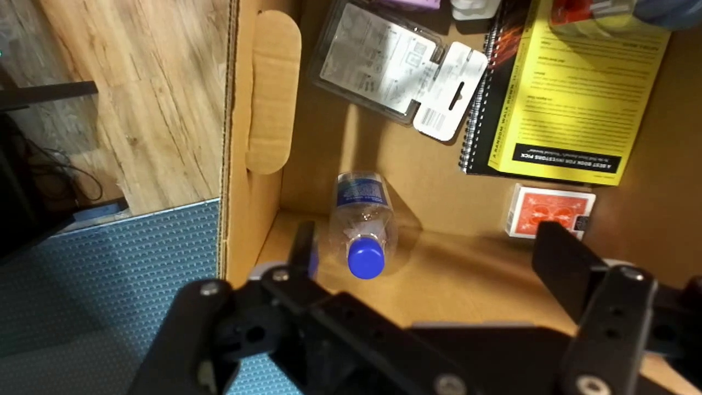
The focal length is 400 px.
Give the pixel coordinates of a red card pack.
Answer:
(553, 212)

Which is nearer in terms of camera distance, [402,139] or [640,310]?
[640,310]

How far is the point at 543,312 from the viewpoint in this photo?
36.4cm

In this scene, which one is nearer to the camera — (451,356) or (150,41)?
(451,356)

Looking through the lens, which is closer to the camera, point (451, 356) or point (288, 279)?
point (451, 356)

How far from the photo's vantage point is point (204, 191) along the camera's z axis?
143.5cm

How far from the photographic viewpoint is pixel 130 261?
1.50 m

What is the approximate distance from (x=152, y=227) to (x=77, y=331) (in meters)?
0.57

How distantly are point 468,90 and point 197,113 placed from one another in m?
1.12

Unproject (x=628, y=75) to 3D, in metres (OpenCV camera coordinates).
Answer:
(0.287, -0.128, 0.420)

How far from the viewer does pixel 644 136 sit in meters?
0.43

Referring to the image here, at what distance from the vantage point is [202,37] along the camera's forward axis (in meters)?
1.25

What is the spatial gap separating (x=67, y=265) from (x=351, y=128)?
4.962 ft

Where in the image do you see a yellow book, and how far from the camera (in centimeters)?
[581, 110], 43.0 centimeters

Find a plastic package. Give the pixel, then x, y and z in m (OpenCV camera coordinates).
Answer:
[378,60], at (0.027, -0.147, 0.427)

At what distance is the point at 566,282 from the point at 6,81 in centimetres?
170.1

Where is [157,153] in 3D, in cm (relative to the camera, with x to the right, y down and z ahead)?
(-67.2, -15.3, 138.2)

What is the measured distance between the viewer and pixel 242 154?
0.822 ft

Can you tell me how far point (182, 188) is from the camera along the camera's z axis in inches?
56.26

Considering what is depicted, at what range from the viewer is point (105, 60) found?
4.176 feet
